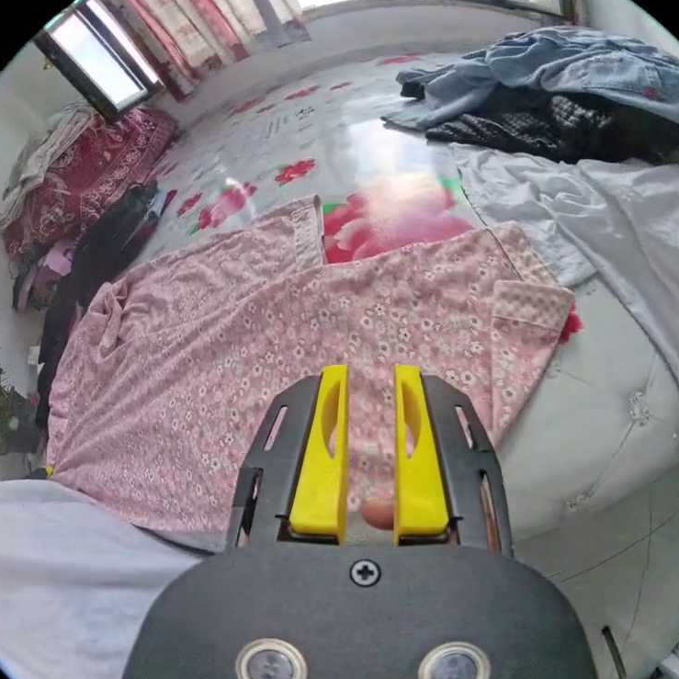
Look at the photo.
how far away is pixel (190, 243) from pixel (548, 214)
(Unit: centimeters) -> About 66.4 cm
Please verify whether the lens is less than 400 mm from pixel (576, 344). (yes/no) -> Yes
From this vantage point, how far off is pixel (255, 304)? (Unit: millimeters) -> About 344 mm
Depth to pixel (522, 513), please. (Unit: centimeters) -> About 16.4 cm
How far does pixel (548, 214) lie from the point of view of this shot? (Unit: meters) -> About 0.263 m
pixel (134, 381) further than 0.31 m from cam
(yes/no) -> Yes
